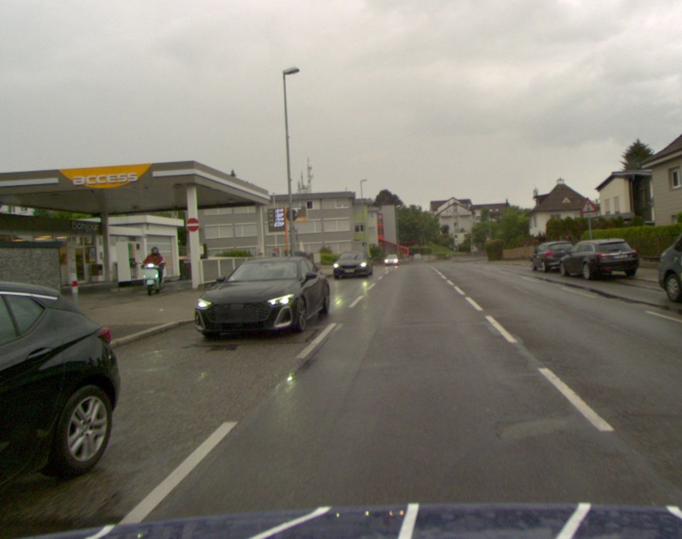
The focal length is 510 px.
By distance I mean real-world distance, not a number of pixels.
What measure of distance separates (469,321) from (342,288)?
10788 mm

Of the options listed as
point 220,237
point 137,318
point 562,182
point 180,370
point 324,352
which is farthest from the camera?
point 220,237

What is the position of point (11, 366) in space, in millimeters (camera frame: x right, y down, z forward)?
(-2031, 603, 3581)

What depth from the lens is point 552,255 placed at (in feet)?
77.0

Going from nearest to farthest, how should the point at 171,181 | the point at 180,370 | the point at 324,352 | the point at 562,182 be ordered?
the point at 180,370 → the point at 324,352 → the point at 171,181 → the point at 562,182

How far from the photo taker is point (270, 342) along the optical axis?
9414mm

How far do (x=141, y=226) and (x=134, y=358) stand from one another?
30779 millimetres

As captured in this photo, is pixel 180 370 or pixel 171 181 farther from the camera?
pixel 171 181

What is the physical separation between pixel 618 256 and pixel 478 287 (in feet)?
16.8

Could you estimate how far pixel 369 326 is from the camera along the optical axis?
10.7 meters

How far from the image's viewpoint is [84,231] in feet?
102

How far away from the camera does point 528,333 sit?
884cm

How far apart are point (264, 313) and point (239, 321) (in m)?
0.45

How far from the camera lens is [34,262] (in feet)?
42.7

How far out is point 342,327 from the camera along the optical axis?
35.1 ft

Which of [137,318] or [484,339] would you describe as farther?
[137,318]

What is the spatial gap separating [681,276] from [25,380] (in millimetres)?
11673

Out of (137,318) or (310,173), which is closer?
(137,318)

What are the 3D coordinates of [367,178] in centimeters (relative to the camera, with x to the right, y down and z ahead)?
(363, -1099, 6068)

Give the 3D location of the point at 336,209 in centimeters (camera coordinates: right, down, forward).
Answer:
(-10, -857, 7232)

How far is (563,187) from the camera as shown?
6459cm

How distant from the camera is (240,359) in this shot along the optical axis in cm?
831

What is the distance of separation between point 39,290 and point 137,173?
32.0ft
